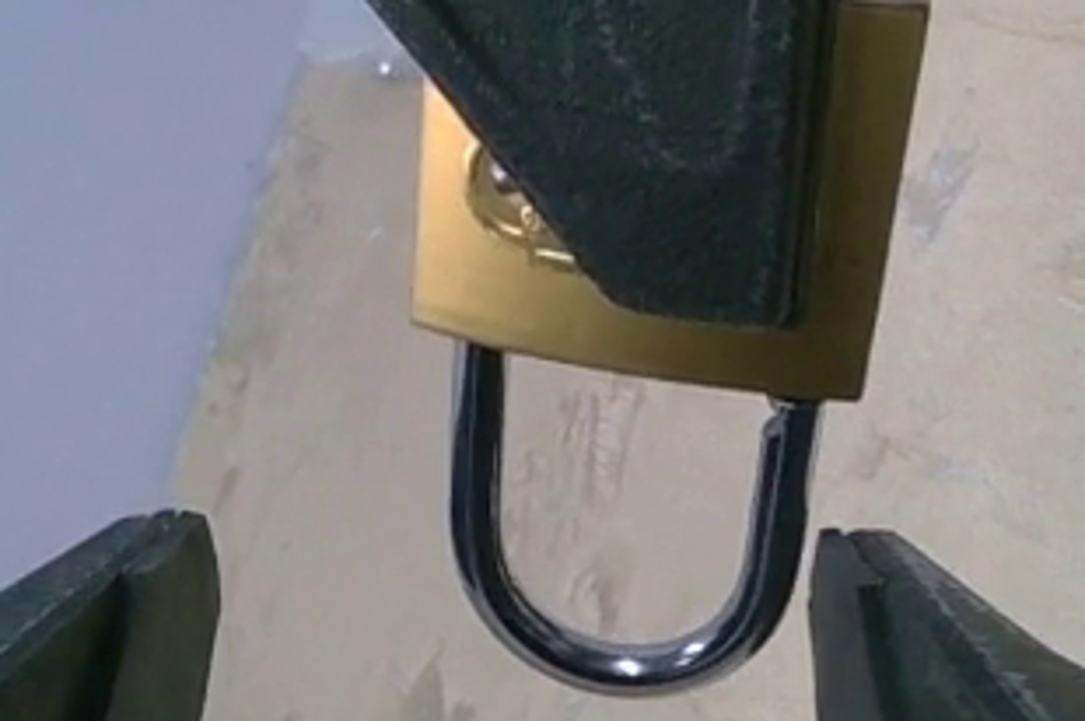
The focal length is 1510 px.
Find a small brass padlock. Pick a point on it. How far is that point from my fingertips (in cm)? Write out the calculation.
Where the fingertips would meet: at (505, 561), depth ≈ 14.8 cm
Small brass padlock: at (505, 299), depth ≈ 11.7 cm
Forward = object depth - fingertip depth = 11.7 - 14.8 = -3.1 cm
Right of the fingertips ≈ 0.2 cm
Down from the fingertips ≈ -2.5 cm
Total distance = √(forward² + right² + down²) = √((-3.1)² + 0.2² + (-2.5)²) = 4.0 cm
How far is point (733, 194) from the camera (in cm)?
10.1
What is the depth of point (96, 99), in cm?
75.7
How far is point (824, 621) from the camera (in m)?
0.146
